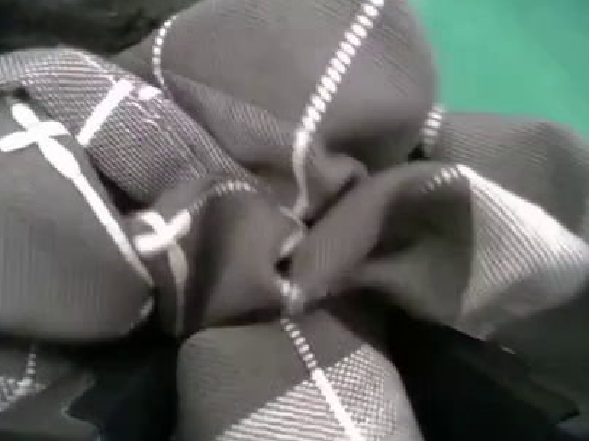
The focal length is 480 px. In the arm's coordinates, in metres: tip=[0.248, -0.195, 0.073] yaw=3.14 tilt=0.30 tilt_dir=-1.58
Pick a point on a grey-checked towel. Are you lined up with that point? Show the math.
Grey-checked towel: at (282, 293)
Spot straight below the gripper: (295, 325)
Error right in the picture ~ -0.005 m
Error up in the picture ~ 0.012 m
Picture right, in the arm's axes = (cos(yaw), sin(yaw)) = (cos(3.14), sin(3.14)) = (-1.000, 0.002)
Picture up, in the arm's axes = (-sin(yaw), cos(yaw)) = (-0.002, -1.000)
Move = error right * picture right + error up * picture up = -0.005 * (-1.000, 0.002) + 0.012 * (-0.002, -1.000) = (0.005, -0.012) m
Target = tip + move = (0.248, -0.195) + (0.005, -0.012) = (0.253, -0.207) m
Distance to move = sqrt(0.005**2 + (-0.012)**2) = 0.013 m
Lined up (within 0.02 m)? 0.013 < 0.02, so yes
